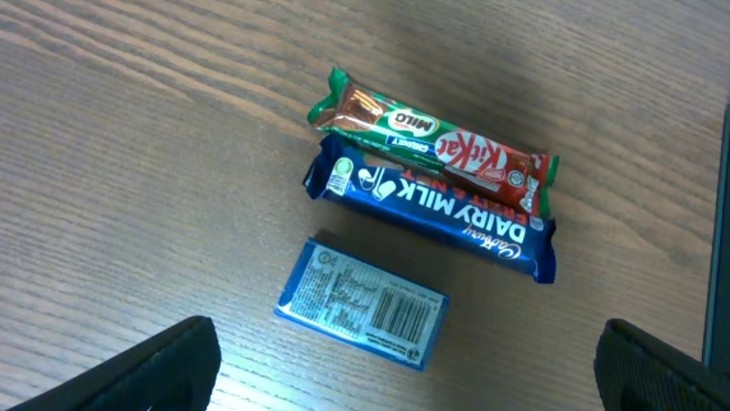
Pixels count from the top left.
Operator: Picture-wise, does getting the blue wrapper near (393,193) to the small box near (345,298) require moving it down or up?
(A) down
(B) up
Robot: A
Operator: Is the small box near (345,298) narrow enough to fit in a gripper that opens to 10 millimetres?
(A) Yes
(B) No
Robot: B
